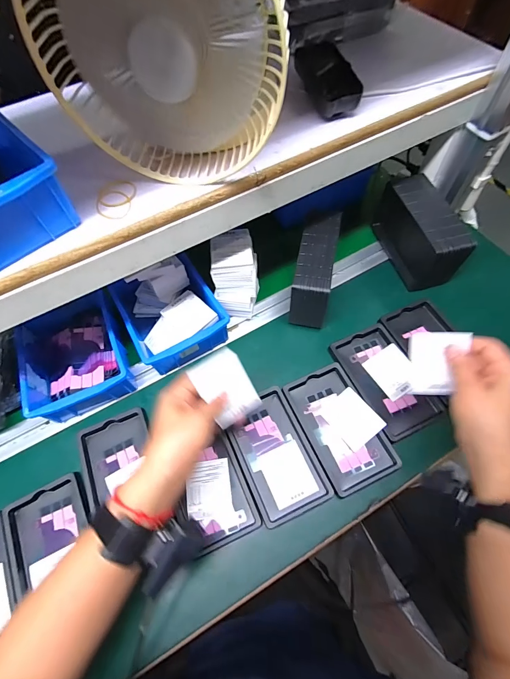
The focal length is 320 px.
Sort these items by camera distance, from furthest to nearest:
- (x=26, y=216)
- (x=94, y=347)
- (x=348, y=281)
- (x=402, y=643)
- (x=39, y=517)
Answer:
(x=402, y=643) > (x=348, y=281) > (x=94, y=347) > (x=39, y=517) > (x=26, y=216)

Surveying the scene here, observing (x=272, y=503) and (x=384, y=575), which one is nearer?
(x=272, y=503)

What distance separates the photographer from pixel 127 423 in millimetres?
454

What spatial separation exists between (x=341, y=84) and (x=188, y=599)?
60.1 cm

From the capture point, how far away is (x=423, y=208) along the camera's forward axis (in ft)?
1.639

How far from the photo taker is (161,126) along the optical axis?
342mm

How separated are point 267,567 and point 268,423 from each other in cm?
16.7

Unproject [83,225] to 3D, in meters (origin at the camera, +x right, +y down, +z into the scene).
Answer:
(-0.169, -0.111, 0.320)

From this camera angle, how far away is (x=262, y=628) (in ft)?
1.333

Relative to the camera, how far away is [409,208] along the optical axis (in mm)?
498

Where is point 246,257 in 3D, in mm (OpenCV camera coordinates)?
(-12, -111, 446)

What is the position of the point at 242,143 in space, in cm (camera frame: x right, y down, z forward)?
(-1.3, -19.7, 33.4)

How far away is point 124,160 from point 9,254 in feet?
0.463

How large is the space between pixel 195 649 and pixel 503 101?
796mm

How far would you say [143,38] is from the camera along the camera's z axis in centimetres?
24.4

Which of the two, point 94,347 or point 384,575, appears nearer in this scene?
point 94,347

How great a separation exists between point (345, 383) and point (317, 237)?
0.715 ft

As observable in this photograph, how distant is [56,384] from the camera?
46.5 cm

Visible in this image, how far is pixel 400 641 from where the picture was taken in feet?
2.172

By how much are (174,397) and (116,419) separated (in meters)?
0.170

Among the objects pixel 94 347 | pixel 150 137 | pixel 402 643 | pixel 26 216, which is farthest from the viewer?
pixel 402 643

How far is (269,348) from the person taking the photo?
0.528 m

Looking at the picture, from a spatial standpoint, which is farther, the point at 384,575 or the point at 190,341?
the point at 384,575
